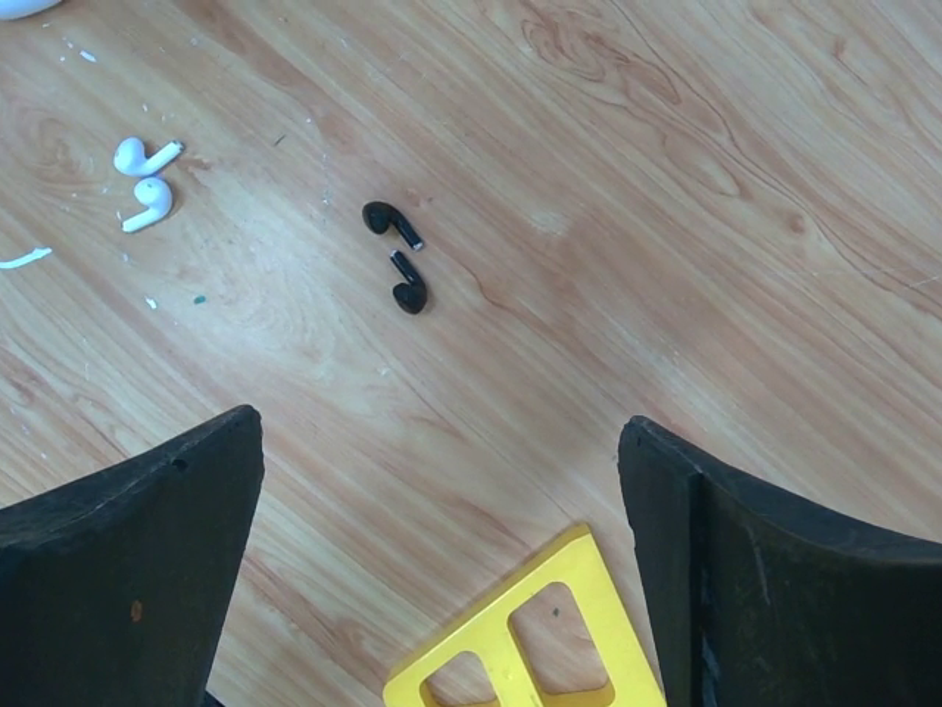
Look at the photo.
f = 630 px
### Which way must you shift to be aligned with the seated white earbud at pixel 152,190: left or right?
left

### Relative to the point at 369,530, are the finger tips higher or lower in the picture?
Higher

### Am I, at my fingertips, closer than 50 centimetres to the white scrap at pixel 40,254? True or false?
True

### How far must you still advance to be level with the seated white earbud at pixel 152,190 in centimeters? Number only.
17.0

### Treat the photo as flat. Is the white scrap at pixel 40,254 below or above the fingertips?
Above

